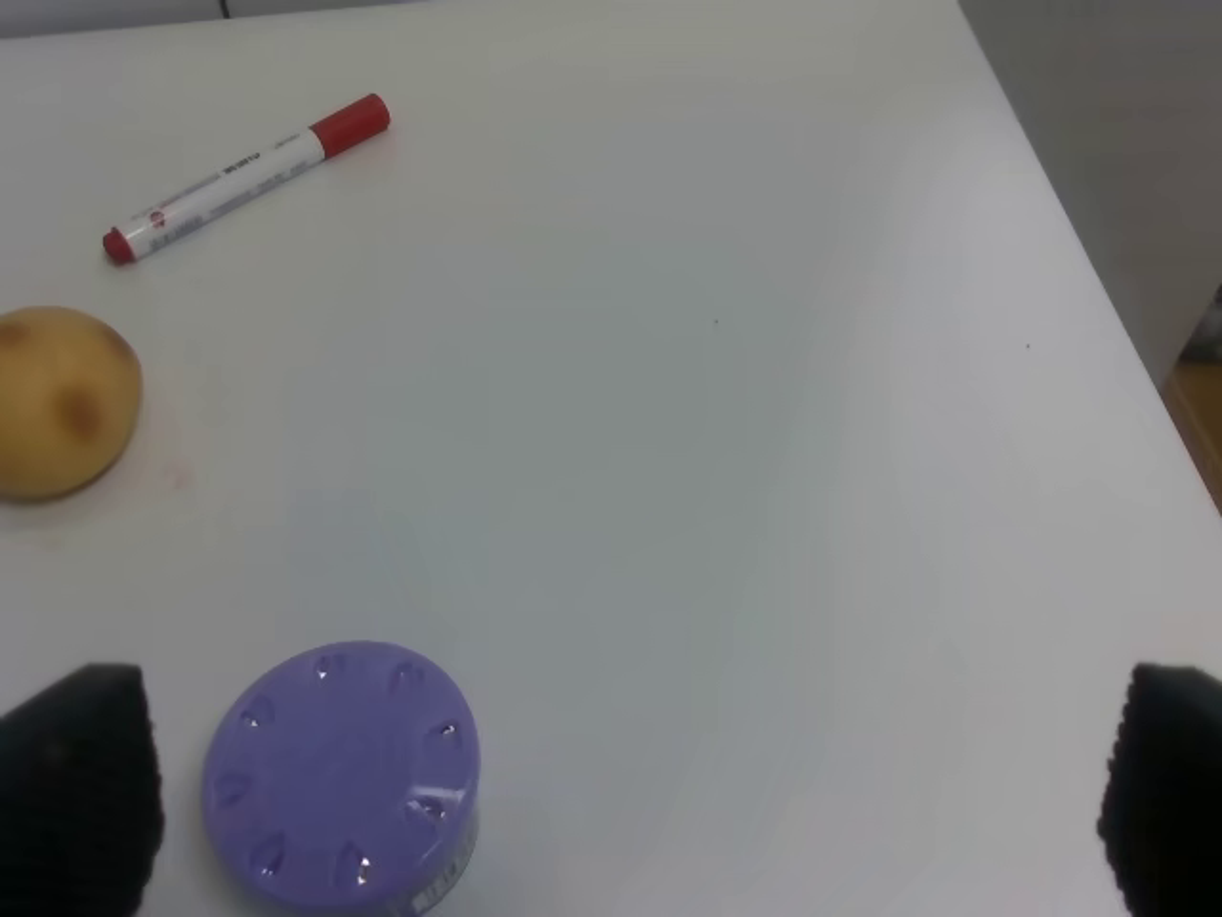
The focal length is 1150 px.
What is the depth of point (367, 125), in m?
0.556
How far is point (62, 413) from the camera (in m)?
0.414
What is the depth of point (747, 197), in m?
0.537
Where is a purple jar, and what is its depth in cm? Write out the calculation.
Pixel: (346, 774)
Endpoints: (203, 779), (478, 779)
Size in the image = 478 - 203 = 275 px
Physical size ≈ 7.5 cm
Depth = focal length × physical size / size in the image = 1150 × 7.5 / 275 = 31.4 cm
